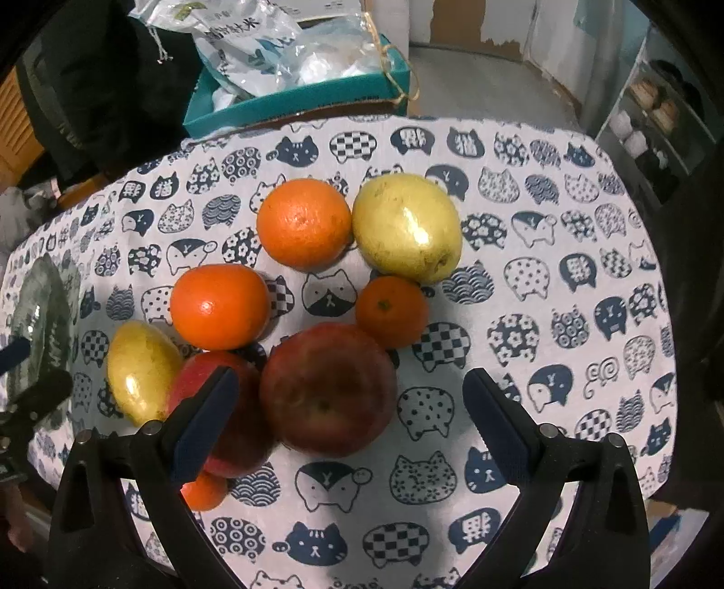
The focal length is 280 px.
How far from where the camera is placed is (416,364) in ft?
0.577

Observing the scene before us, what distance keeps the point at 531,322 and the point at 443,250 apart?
0.318 feet

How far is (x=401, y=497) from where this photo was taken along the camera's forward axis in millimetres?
139

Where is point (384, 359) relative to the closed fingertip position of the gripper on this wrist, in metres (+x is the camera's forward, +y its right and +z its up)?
(0.004, 0.016, 0.004)

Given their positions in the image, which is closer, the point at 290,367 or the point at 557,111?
the point at 290,367

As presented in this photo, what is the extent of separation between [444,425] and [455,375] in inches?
1.35

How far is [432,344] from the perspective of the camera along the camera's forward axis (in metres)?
0.180

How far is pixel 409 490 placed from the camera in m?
0.141

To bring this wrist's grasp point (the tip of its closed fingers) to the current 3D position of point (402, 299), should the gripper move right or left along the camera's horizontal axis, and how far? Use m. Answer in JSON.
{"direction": "right", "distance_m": 0.028}

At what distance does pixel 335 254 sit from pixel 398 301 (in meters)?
0.055

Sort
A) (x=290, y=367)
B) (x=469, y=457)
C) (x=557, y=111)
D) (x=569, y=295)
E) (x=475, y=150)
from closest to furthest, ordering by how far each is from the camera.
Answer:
(x=290, y=367), (x=469, y=457), (x=569, y=295), (x=475, y=150), (x=557, y=111)

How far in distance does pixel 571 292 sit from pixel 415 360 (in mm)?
144

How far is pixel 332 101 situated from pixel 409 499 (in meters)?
0.453

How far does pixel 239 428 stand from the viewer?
0.117 m

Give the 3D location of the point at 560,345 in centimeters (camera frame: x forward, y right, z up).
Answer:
(16.3, 15.9, -3.9)

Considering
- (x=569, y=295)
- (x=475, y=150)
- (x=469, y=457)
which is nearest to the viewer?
(x=469, y=457)

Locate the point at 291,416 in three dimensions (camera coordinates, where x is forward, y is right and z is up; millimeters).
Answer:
(120, -27, -57)

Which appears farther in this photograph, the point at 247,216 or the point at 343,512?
the point at 247,216

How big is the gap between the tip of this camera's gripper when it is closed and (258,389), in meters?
0.052

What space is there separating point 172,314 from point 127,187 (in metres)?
0.210

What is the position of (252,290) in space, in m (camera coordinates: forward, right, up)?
(0.152, -0.055, 0.002)

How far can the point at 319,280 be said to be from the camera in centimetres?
20.1

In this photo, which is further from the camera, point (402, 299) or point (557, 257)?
point (557, 257)

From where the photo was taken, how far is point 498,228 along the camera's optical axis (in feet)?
0.662

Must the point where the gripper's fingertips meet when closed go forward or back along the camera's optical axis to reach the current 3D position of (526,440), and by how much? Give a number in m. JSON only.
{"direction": "back", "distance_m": 0.069}

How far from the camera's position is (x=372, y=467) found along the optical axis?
15.0 cm

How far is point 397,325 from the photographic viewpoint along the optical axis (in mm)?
154
